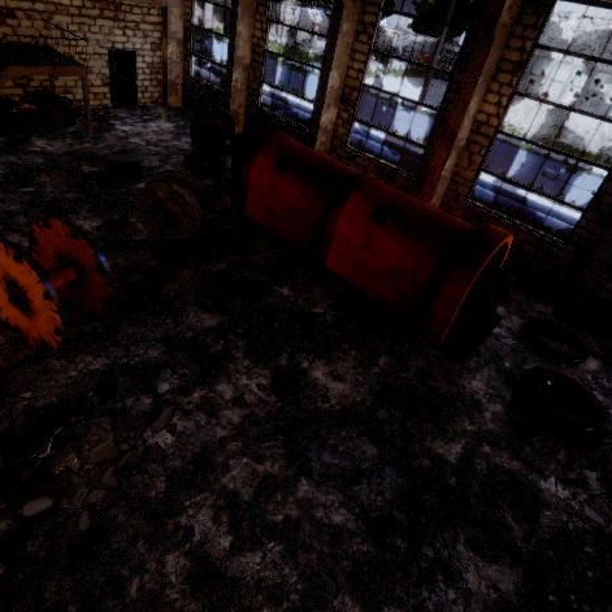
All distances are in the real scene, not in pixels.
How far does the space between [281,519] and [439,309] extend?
483 cm

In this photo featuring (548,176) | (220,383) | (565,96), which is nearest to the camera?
(220,383)

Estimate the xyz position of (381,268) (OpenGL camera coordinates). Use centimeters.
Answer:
(165, 88, -910)

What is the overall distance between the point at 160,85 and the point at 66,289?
14464 mm

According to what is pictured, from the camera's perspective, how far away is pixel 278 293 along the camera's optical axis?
30.2ft

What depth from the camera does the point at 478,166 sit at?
37.1ft

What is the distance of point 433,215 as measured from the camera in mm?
8711

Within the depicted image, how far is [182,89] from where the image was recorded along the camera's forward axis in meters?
18.3

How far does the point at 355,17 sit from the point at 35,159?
10328mm

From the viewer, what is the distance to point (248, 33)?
47.2ft

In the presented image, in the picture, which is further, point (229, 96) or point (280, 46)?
point (280, 46)

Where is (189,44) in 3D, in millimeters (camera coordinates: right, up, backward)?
(-5035, 11311, -16915)

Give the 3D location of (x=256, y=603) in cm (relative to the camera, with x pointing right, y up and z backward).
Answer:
(-54, -321, -486)

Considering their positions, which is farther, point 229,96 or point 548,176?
point 548,176

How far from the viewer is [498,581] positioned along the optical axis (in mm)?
5604

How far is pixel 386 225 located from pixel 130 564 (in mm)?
7090

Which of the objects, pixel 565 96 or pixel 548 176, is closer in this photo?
pixel 548 176

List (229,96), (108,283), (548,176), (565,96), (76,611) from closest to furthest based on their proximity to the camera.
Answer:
(76,611)
(108,283)
(229,96)
(548,176)
(565,96)

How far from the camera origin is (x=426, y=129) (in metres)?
26.1

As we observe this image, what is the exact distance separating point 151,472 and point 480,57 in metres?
10.9

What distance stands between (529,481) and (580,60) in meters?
31.4

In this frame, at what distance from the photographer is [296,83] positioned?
98.2 ft

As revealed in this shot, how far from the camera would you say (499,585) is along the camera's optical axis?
5.57m
